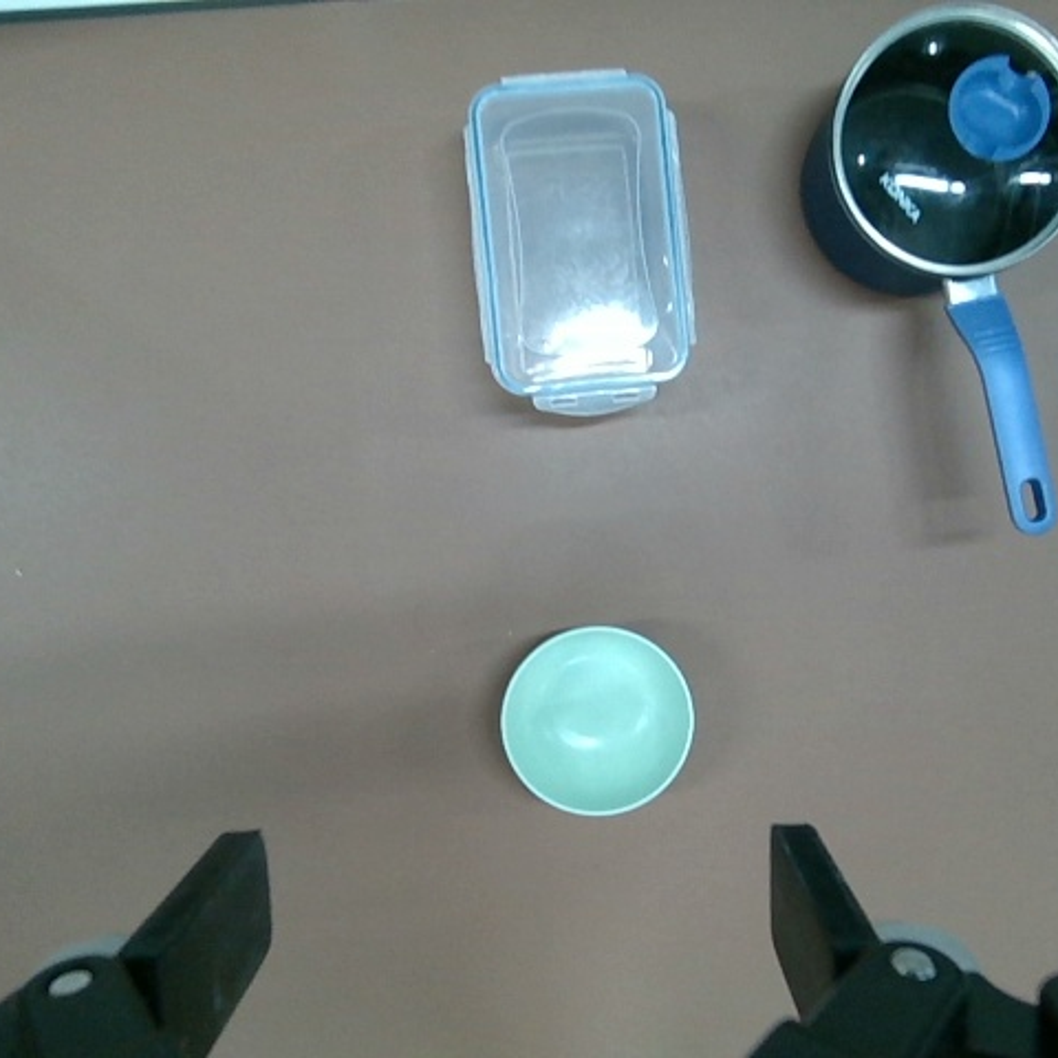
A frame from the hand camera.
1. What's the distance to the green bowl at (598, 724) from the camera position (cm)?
Estimated at 64.1cm.
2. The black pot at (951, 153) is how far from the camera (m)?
Estimated at 0.570m.
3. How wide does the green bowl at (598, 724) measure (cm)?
About 14.0cm across.
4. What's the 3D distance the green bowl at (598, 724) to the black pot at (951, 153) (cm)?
They're about 47.0cm apart.
